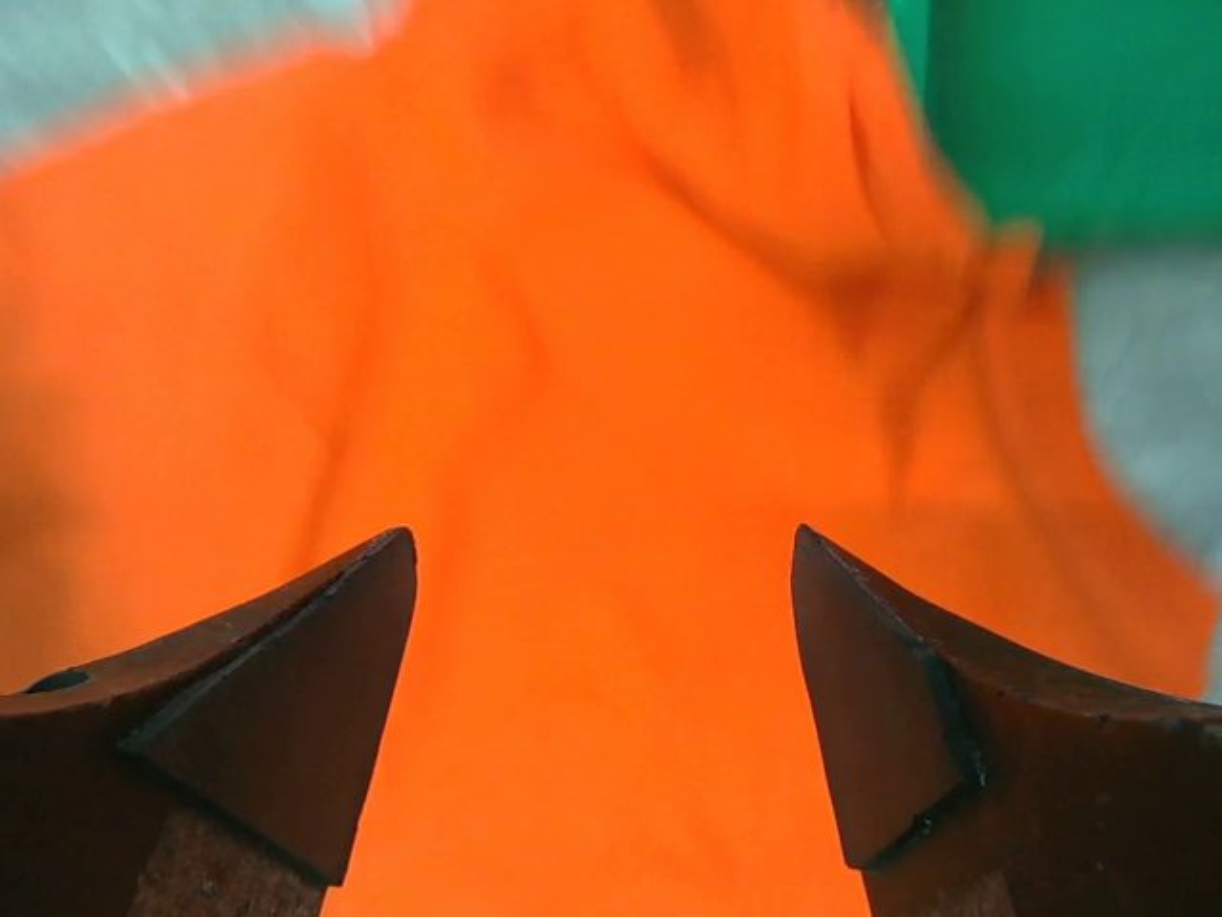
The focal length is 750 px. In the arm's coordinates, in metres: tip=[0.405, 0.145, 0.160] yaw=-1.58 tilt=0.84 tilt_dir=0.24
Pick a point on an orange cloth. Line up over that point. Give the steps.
Orange cloth: at (592, 291)
Where the gripper would land: (719, 476)
Offset right in the image ≈ -0.052 m
Offset up in the image ≈ 0.074 m
Image right, in the arm's axes = (cos(yaw), sin(yaw)) = (cos(-1.58), sin(-1.58)) = (-0.009, -1.000)
Image up, in the arm's axes = (-sin(yaw), cos(yaw)) = (1.000, -0.009)
Move = offset right * image right + offset up * image up = -0.052 * (-0.009, -1.000) + 0.074 * (1.000, -0.009) = (0.074, 0.051) m
Goal = tip + move = (0.405, 0.145) + (0.074, 0.051) = (0.479, 0.196) m
Distance to move = sqrt(0.074^2 + 0.051^2) = 0.090 m
Lined up already (within 0.02 m)? 0.090 >= 0.02, so no
